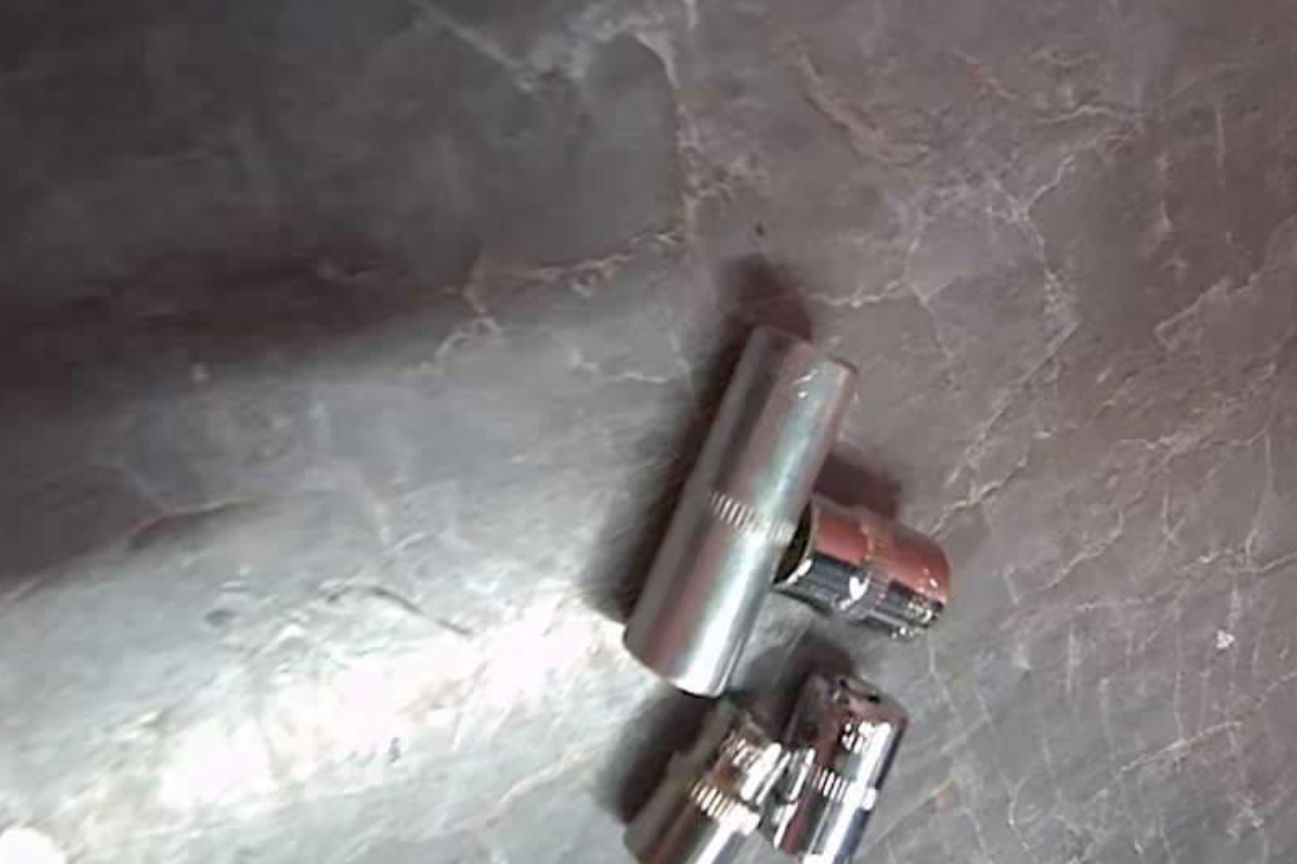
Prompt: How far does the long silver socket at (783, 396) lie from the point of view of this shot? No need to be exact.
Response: 15 centimetres.

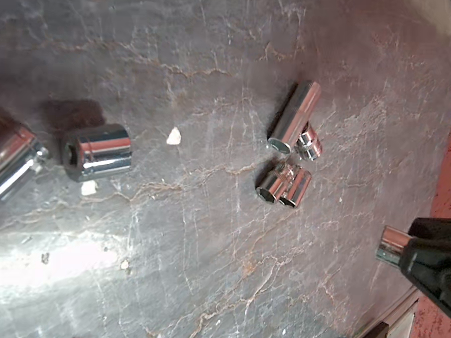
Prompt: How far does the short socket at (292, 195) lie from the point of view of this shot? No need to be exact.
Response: 24 centimetres.

